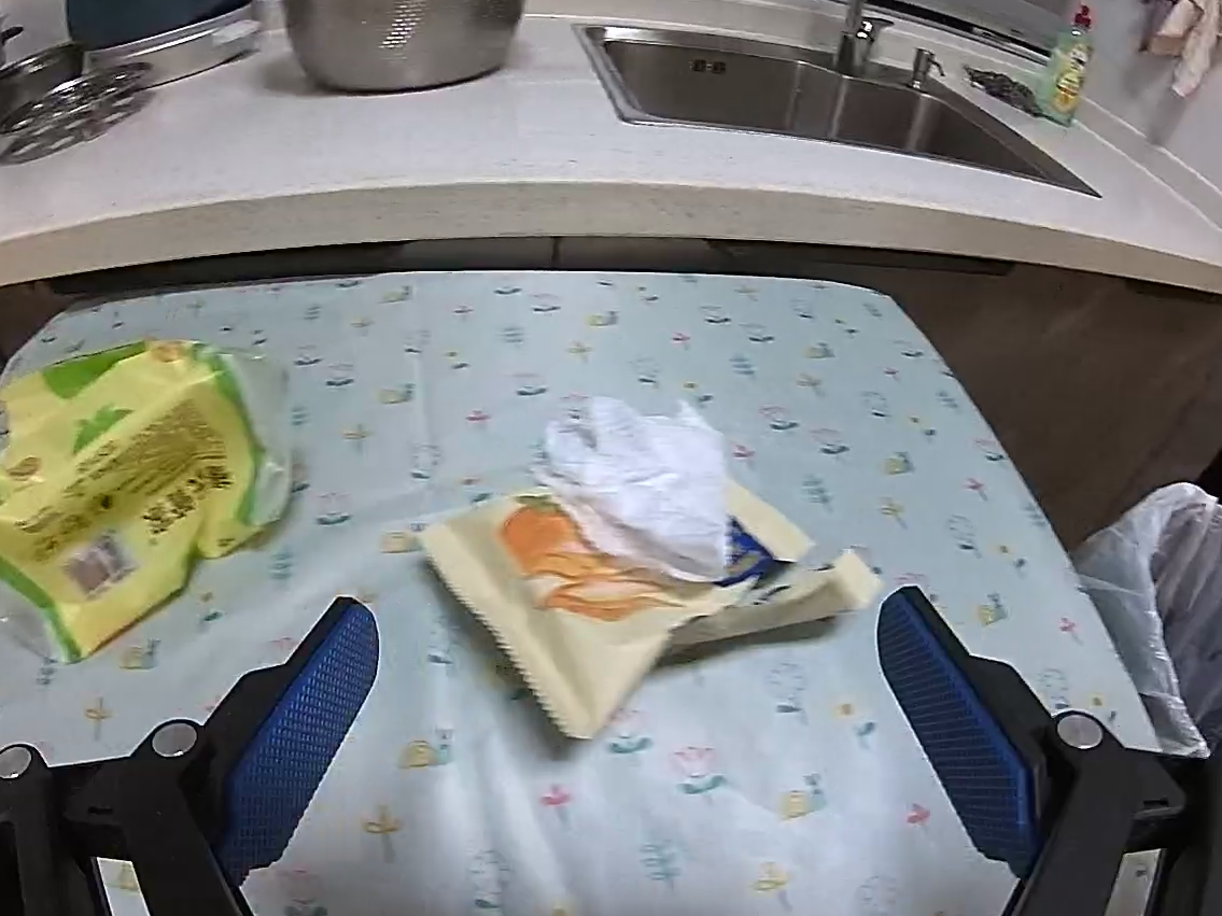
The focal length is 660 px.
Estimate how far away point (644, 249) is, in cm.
45.0
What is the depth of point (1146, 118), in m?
0.80
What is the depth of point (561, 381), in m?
0.36
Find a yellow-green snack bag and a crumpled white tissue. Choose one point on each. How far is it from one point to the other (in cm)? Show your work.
Yellow-green snack bag: pixel (126, 491), depth ≈ 21.8 cm
Crumpled white tissue: pixel (637, 491), depth ≈ 25.1 cm
Difference in the image plane ≈ 21.2 cm
Depth difference = 25.1 - 21.8 = 3.3 cm
Straight-line distance = √(difference in the image plane² + depth difference²) = √(21.2² + 3.3²) = 21.5 cm
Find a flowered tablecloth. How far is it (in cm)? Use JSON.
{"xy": [514, 841], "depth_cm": 18.9}
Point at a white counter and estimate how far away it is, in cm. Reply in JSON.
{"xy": [460, 184], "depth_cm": 38.6}
